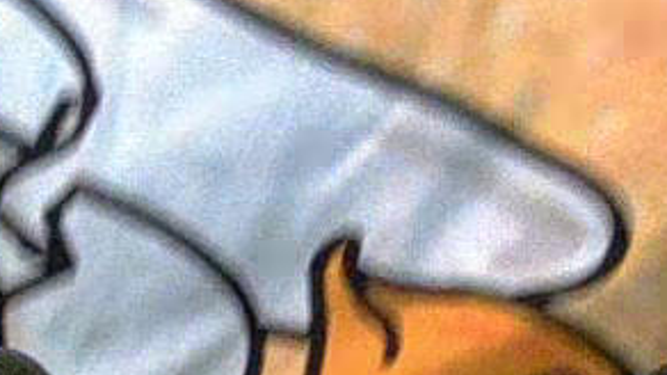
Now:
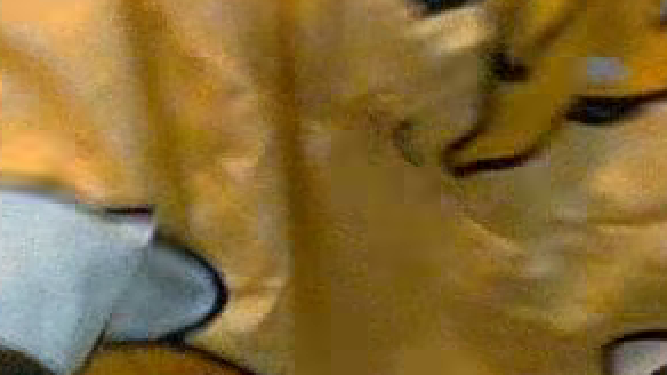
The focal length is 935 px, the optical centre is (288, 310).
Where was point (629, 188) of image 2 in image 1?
out of view
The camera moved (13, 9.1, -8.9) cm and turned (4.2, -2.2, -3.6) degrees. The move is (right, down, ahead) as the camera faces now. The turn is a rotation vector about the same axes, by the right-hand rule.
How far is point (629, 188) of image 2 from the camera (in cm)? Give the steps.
Same point in image 1: out of view, so can't triangulate
Depth by eye: about 36.8 cm
